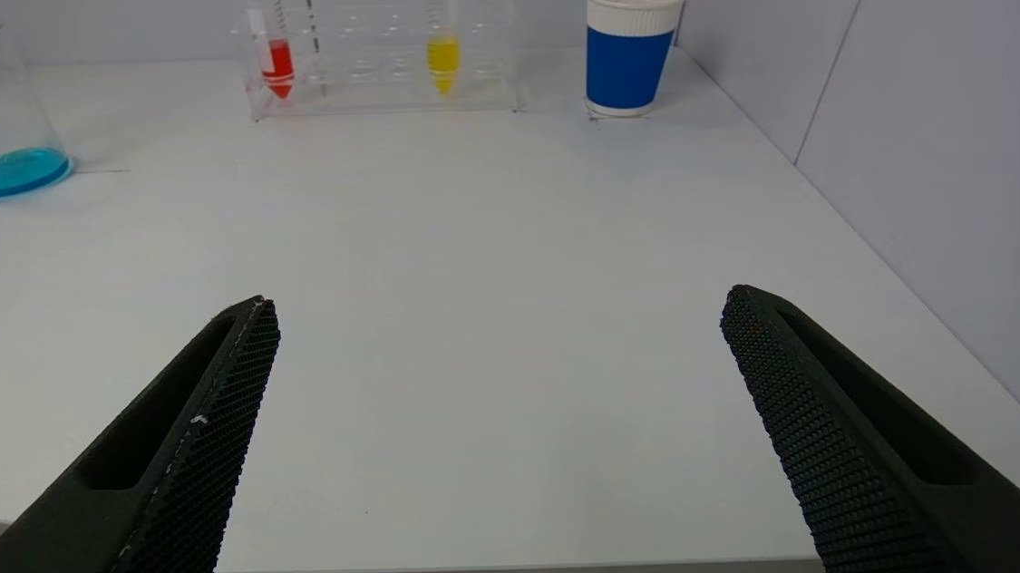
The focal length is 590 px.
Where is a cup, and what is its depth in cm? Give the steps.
Pixel: (634, 73)
Edge pixels: (588, 56), (666, 59)
Apparent size = sqrt((666 - 588)^2 + (59 - 56)^2) = 78 px
Actual size: about 6.1 cm
Depth = focal length * actual size / apparent size = 590 * 6.1 / 78 = 46.1 cm
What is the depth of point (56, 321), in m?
0.323
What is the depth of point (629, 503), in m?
0.233
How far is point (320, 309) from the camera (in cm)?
32.5
